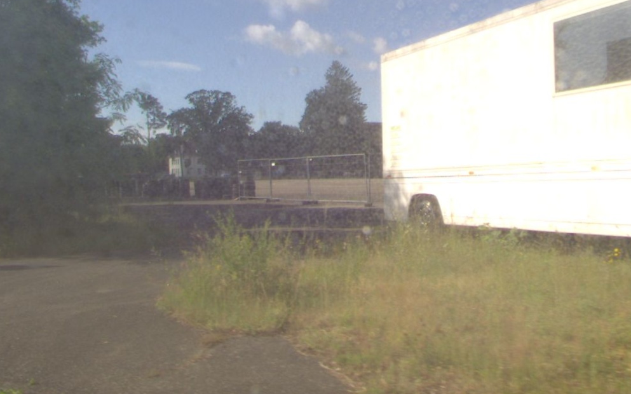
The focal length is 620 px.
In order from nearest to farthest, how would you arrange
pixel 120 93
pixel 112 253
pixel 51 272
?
pixel 51 272
pixel 112 253
pixel 120 93

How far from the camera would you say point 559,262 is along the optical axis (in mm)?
7842

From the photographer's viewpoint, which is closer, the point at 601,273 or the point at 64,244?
the point at 601,273

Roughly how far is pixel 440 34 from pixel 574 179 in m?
3.71

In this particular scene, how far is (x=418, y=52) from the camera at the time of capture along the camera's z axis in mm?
11577

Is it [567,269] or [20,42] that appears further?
[20,42]

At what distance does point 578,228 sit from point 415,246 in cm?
232

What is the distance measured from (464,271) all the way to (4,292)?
17.9 feet

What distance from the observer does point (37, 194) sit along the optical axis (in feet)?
42.6

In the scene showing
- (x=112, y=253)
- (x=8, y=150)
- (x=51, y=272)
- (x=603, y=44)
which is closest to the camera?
(x=51, y=272)

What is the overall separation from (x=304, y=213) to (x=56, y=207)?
9275 millimetres

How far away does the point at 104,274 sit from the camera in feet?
29.5

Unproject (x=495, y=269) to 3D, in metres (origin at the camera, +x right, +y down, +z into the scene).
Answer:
(2.29, 0.88, 7.84)

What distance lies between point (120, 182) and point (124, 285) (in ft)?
22.5

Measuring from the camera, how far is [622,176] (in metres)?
7.82

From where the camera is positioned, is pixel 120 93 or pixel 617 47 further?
pixel 120 93

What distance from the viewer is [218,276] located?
267 inches

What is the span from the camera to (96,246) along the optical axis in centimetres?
1220

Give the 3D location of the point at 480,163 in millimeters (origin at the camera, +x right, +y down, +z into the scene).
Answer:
(2738, -548, 10197)

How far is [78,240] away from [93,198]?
1858 millimetres

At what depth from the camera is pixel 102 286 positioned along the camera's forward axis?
26.2 ft

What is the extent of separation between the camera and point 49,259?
1056 cm

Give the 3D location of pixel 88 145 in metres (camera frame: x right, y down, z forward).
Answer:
(-4.71, -1.06, 13.23)
